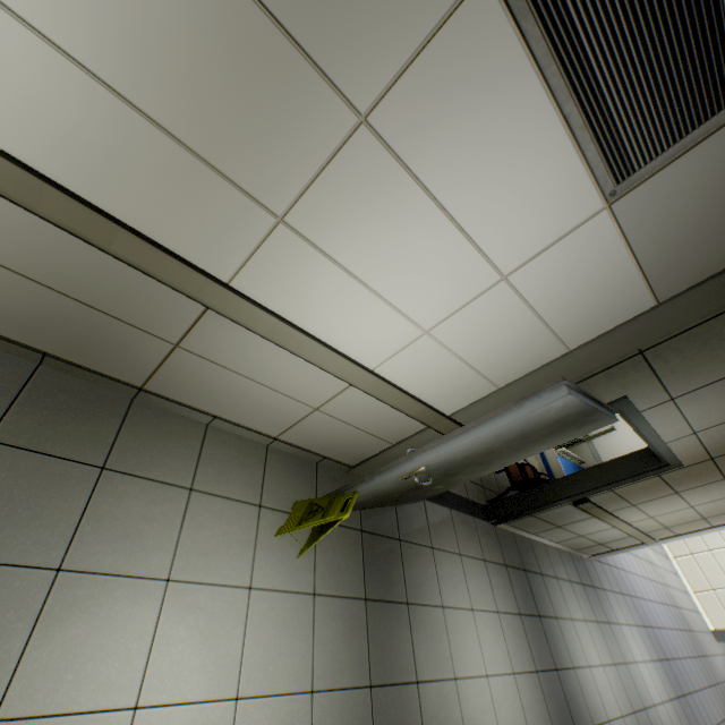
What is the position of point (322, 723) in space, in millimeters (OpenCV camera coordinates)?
(-236, 2119, 2129)

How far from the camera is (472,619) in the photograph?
3547 millimetres

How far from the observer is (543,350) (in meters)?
2.27

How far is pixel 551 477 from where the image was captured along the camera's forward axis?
18.6 ft

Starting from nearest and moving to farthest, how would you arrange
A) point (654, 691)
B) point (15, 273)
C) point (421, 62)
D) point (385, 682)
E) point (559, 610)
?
1. point (421, 62)
2. point (15, 273)
3. point (385, 682)
4. point (559, 610)
5. point (654, 691)

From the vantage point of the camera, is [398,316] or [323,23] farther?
[398,316]

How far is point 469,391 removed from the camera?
100 inches

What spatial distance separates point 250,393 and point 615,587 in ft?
27.1

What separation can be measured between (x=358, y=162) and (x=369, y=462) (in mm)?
2465

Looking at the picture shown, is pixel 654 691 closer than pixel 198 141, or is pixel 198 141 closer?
pixel 198 141

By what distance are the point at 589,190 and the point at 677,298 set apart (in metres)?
0.96

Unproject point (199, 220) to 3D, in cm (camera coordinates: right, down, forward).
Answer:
(-68, -59, 151)

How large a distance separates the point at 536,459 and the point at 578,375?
4065 millimetres

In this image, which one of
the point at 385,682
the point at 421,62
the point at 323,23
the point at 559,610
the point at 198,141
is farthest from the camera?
the point at 559,610

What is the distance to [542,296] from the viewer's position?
1.94 meters

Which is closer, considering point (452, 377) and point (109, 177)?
point (109, 177)

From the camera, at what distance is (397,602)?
9.80 feet

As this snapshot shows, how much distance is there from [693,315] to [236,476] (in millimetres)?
3025

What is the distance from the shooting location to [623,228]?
1.66 m

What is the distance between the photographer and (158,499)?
6.97ft

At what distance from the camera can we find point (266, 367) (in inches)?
87.4

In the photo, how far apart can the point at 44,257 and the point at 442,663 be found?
3.85 meters

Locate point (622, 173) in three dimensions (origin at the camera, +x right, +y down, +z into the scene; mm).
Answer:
(1053, -764, 1469)
